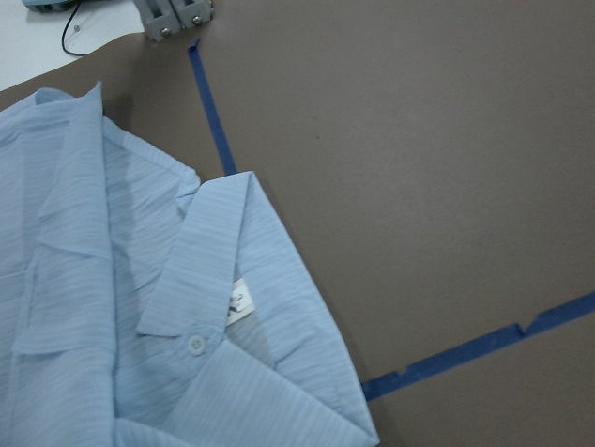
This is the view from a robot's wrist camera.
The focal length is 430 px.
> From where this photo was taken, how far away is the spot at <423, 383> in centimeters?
It's roughly 24.1 centimetres from the lens.
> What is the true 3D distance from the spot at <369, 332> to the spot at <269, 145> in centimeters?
Somewhere around 16.8 centimetres.
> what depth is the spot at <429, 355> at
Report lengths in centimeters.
Close to 24.8 centimetres.
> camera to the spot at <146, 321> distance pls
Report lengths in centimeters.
Roughly 29.1 centimetres from the viewpoint.
